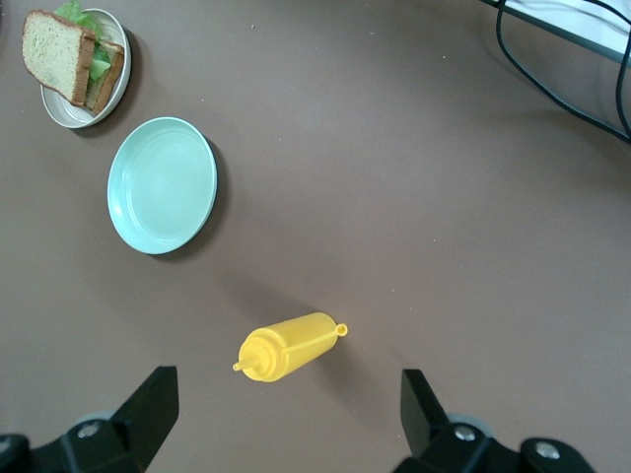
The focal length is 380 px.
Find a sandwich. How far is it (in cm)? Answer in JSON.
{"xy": [71, 59], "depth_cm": 56.9}
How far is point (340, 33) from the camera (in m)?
0.484
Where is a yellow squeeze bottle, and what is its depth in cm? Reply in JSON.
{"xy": [274, 350], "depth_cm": 32.5}
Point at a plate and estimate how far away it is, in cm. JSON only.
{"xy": [163, 172], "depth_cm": 56.6}
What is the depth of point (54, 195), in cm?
66.4
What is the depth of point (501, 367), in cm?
39.0
